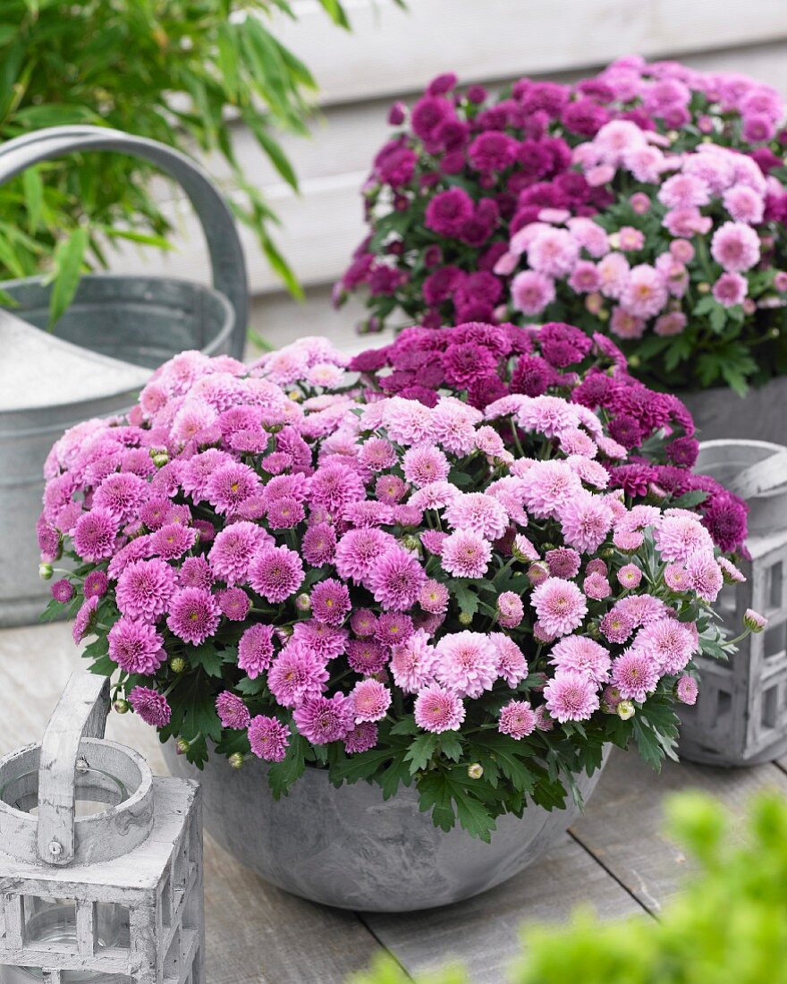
Of the two, the spot at (x=700, y=319) and the pink chrysanthemum seen at (x=466, y=662), which is closest to the camera? Tell me briefly.
The closer one is the pink chrysanthemum seen at (x=466, y=662).
Camera-to-potted plant seen at (x=375, y=612) range? Tell me briefly.
I'd say 1.4 m.
From the camera, how far is the gray bowl planter seen at (x=362, y=839)? Tell me briefly.
1.4 m, roughly.
